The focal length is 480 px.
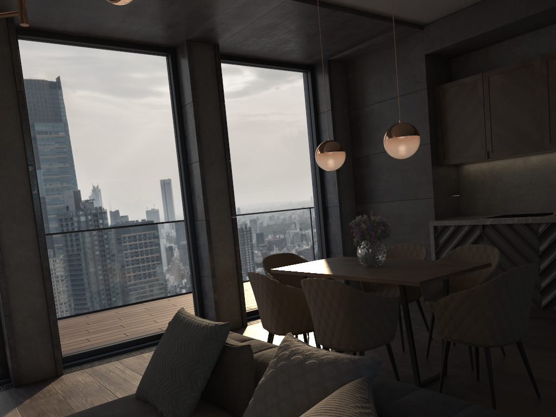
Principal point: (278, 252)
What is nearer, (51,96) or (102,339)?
(51,96)

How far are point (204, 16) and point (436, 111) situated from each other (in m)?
2.69

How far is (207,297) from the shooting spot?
5.13m

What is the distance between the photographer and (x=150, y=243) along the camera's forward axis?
491 centimetres

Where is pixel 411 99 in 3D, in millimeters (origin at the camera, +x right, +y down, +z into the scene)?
(1501, -1727, 5398)

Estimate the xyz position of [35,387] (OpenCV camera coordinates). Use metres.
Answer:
(-1.97, 1.10, 3.90)

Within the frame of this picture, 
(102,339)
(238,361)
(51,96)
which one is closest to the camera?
(238,361)

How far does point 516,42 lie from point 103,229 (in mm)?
4545

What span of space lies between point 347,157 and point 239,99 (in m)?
1.59

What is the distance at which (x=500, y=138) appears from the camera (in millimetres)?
4794

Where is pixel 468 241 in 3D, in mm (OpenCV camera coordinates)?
(1983, -115, 4982)

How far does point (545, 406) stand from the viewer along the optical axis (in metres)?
2.74

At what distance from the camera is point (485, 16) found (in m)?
4.61

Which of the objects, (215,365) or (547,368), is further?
(547,368)

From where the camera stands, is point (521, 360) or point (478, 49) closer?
point (521, 360)

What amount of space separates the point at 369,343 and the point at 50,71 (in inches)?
145

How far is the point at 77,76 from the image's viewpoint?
445 cm

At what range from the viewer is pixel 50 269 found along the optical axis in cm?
435

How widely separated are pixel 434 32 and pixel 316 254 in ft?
9.43

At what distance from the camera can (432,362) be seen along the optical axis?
11.8 ft

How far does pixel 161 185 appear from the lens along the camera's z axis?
497 centimetres

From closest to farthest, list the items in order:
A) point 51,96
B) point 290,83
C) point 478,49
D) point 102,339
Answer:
1. point 51,96
2. point 102,339
3. point 478,49
4. point 290,83

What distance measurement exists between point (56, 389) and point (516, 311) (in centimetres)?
337
